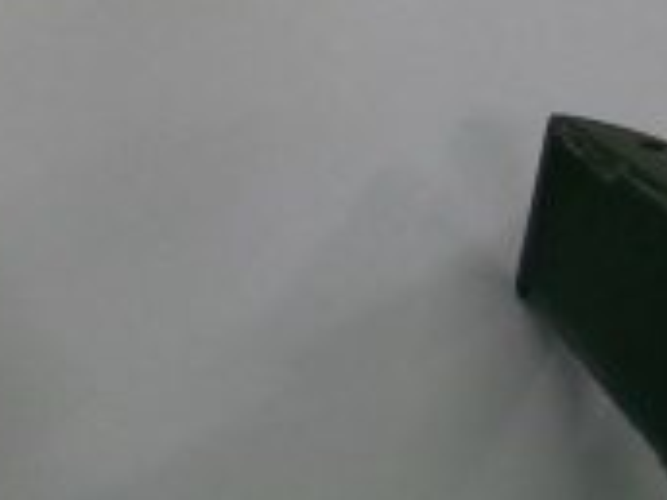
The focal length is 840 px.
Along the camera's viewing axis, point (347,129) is 11.8cm out.
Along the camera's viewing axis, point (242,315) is 10.4cm out.
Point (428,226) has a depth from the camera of 11.5cm.
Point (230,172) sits 11.1cm from the camera.
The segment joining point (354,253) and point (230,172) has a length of 1.9cm.
